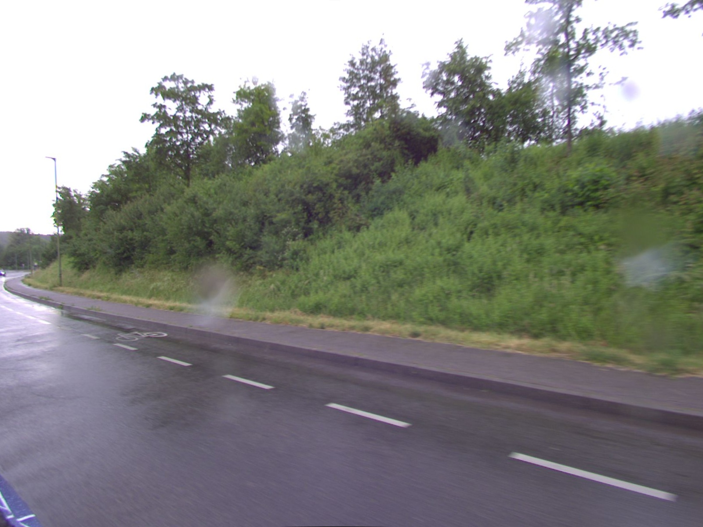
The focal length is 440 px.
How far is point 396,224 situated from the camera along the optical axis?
1380cm

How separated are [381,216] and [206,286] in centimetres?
707

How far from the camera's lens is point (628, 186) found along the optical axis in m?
10.2

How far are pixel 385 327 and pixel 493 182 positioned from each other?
280 inches

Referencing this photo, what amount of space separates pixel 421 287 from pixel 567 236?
351 cm

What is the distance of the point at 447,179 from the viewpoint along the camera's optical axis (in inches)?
605

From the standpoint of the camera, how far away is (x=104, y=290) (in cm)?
2149

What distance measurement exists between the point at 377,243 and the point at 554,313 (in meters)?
5.63

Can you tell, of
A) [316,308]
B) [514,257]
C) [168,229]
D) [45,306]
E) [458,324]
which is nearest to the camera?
[458,324]

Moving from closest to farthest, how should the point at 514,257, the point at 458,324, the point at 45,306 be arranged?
the point at 458,324 → the point at 514,257 → the point at 45,306

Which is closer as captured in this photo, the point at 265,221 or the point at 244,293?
the point at 244,293

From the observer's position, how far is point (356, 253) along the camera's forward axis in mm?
12814

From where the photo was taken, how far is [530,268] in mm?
9112

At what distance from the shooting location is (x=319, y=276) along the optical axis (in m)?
12.4

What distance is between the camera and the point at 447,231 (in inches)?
442

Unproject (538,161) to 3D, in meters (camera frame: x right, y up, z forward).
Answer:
(5.33, 2.82, 12.67)

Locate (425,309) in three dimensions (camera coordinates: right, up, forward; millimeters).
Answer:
(1540, -933, 9212)

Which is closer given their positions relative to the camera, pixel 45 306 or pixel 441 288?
pixel 441 288

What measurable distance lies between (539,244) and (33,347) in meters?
10.5

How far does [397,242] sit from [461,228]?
1.73 metres

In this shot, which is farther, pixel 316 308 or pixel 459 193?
pixel 459 193

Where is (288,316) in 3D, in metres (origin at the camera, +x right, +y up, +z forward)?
(-1.56, -1.28, 10.78)

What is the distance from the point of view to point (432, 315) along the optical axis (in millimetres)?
9022
